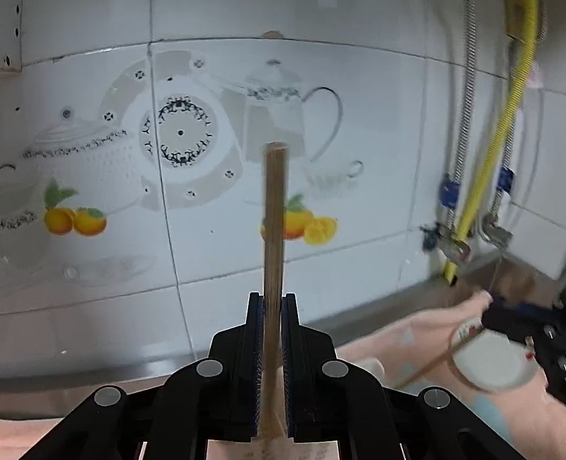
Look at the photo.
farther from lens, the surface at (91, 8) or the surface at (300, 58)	The surface at (300, 58).
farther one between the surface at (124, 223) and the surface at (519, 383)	The surface at (519, 383).
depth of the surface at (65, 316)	30.5 cm.
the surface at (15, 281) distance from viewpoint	26.4 cm.
